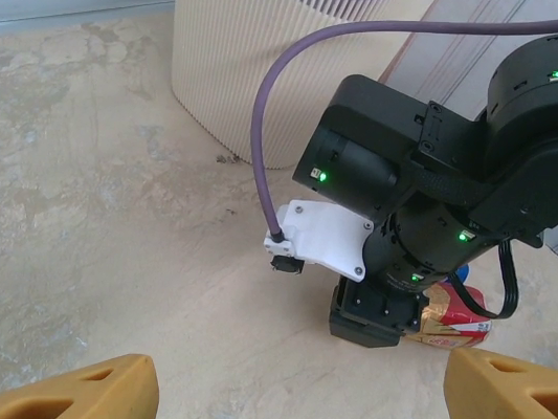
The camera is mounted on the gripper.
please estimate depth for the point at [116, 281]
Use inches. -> 13.7 in
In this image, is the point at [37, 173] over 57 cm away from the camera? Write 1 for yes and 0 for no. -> 0
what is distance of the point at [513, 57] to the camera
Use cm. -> 19.5 cm
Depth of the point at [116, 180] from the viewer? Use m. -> 0.408 m
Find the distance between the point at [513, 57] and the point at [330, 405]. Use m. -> 0.291 m
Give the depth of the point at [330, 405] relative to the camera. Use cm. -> 34.1 cm
